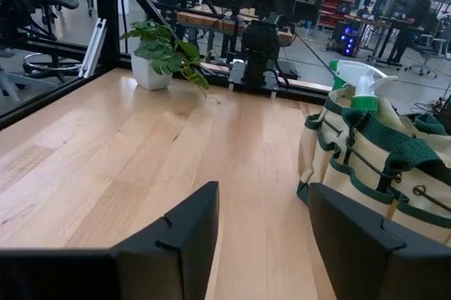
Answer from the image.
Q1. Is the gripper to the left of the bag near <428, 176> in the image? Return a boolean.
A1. true

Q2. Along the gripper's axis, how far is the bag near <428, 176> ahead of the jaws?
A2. 3.6 in

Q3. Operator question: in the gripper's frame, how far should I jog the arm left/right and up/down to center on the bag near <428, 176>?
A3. right by 5.2 in, down by 1.5 in

